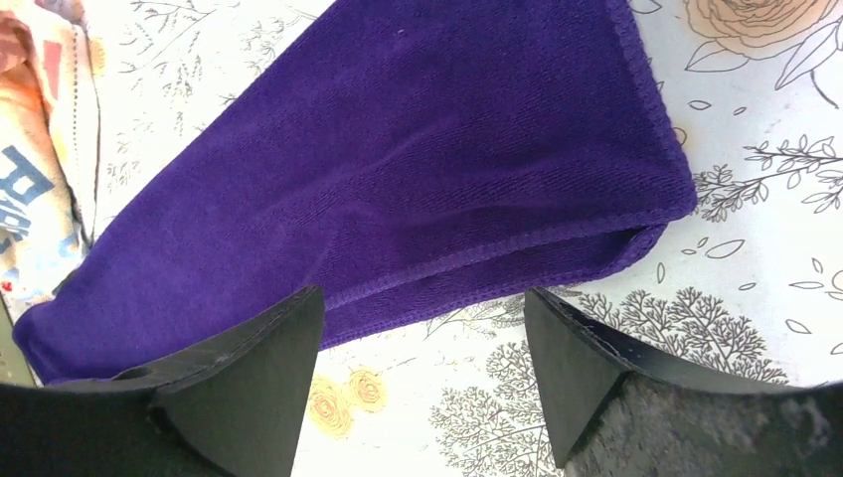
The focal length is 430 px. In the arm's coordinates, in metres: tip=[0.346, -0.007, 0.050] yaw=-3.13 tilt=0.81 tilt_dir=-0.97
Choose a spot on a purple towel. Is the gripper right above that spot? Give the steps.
Purple towel: pixel (440, 168)
Spot straight below the gripper: (472, 265)
Offset right in the image ~ -0.016 m
Offset up in the image ~ 0.040 m
Image right, in the arm's axes = (cos(yaw), sin(yaw)) = (cos(-3.13), sin(-3.13)) = (-1.000, -0.012)
Image up, in the arm's axes = (-sin(yaw), cos(yaw)) = (0.012, -1.000)
Move = offset right * image right + offset up * image up = -0.016 * (-1.000, -0.012) + 0.040 * (0.012, -1.000) = (0.016, -0.040) m
New position = tip + move = (0.346, -0.007) + (0.016, -0.040) = (0.362, -0.047) m
Distance to move = sqrt(0.016**2 + (-0.040)**2) = 0.043 m
Lined up (within 0.02 m)? 0.043 >= 0.02, so no
